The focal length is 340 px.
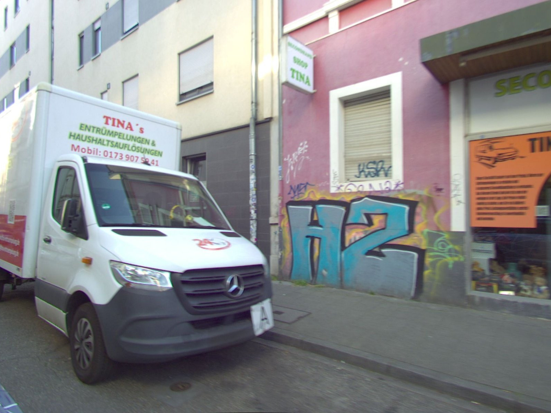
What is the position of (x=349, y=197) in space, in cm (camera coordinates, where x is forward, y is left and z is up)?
(608, -128, 15)

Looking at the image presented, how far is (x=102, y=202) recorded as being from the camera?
3314mm

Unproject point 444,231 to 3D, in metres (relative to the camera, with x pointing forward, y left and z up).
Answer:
(5.17, -2.45, -0.35)

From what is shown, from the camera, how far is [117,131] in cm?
479

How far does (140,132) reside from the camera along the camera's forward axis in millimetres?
5060

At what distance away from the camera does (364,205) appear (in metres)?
5.92

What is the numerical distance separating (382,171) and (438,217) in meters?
1.20

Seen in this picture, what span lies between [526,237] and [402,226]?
8.67ft

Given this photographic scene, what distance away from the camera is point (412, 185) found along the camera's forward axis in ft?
17.9

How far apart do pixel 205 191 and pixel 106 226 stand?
1.69 meters

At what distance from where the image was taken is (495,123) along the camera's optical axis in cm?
484

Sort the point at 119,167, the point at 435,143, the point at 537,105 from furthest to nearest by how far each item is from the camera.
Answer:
the point at 435,143
the point at 537,105
the point at 119,167

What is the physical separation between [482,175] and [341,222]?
2.23 m

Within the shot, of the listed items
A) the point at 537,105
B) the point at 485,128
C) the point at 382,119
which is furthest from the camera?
the point at 382,119

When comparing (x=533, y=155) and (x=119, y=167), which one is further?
(x=533, y=155)

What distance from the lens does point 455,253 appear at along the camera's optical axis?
509 centimetres

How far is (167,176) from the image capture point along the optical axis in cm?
421

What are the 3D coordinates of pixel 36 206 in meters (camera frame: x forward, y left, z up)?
(4.01, 2.90, 0.00)

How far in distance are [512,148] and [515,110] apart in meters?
0.48

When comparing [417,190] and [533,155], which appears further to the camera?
[417,190]

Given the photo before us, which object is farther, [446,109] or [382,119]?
[382,119]

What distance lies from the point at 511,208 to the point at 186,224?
13.7 feet

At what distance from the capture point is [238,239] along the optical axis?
386 cm
